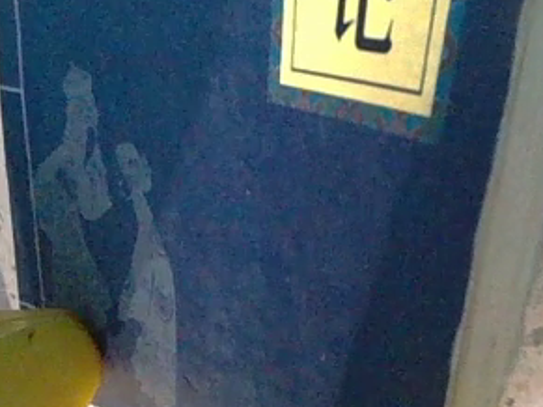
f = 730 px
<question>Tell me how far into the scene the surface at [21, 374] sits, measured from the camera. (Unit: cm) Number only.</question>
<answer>13.6</answer>
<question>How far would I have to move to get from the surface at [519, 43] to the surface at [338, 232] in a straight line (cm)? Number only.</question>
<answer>3.5</answer>
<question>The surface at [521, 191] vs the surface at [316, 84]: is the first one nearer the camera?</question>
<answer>Yes.</answer>
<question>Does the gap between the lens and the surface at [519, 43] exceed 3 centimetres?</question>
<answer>Yes.</answer>
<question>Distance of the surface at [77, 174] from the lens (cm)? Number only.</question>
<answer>14.9</answer>
